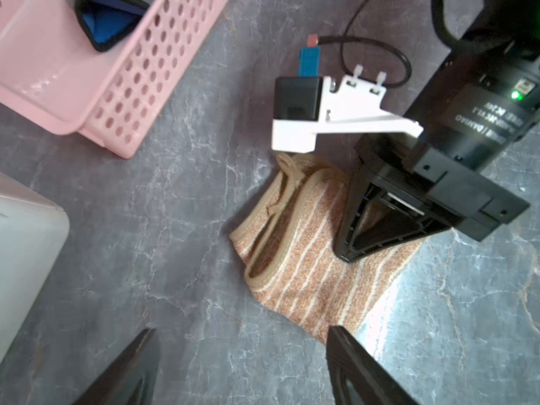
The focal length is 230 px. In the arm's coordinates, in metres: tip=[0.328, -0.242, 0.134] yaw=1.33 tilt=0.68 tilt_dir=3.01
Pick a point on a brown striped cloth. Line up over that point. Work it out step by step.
Brown striped cloth: pixel (325, 292)
Going straight down, the gripper lands at: (254, 296)
Error right in the picture: about 0.061 m
Error up in the picture: about 0.004 m
Picture right, in the arm's axes = (cos(yaw), sin(yaw)) = (cos(1.33), sin(1.33)) = (0.238, 0.971)
Picture up, in the arm's axes = (-sin(yaw), cos(yaw)) = (-0.971, 0.238)
Move = error right * picture right + error up * picture up = 0.061 * (0.238, 0.971) + 0.004 * (-0.971, 0.238) = (0.011, 0.060) m
Goal = tip + move = (0.328, -0.242) + (0.011, 0.060) = (0.339, -0.182) m
Length of the move = sqrt(0.011^2 + 0.060^2) = 0.061 m
Already lined up (within 0.02 m)? 0.061 >= 0.02, so no
